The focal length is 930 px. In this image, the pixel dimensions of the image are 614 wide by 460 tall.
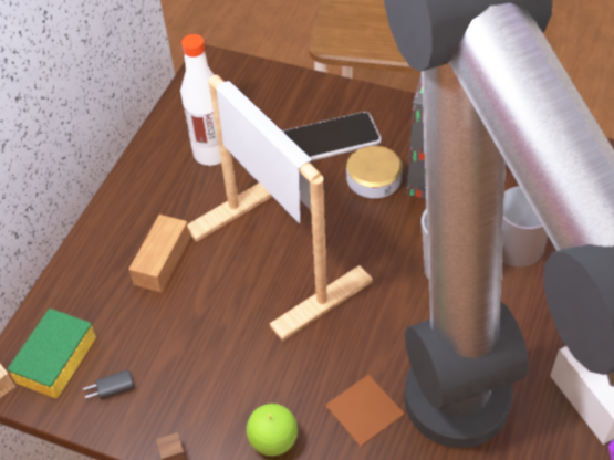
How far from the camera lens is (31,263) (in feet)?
4.837

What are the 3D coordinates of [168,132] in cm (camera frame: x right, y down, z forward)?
(-23.0, -16.3, 154.3)

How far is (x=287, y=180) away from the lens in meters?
1.157

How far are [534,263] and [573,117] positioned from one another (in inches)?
24.66

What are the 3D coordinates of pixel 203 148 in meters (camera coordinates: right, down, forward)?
(-0.164, -0.128, 1.465)

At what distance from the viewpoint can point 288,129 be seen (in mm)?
1524

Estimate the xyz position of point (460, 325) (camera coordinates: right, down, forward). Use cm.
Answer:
(17.1, 10.6, 103.7)

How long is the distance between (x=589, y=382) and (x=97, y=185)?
2.914 ft

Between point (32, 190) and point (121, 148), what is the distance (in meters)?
0.269

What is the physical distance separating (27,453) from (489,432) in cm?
87.0

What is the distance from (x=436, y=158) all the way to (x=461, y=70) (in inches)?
5.12

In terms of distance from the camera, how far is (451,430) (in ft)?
3.798

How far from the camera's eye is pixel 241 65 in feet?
5.369

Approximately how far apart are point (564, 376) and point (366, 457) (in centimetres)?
27.5

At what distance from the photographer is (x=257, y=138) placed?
1170mm

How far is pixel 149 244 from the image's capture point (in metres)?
1.350

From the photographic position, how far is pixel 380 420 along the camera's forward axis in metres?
1.205

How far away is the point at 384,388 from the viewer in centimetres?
123.6
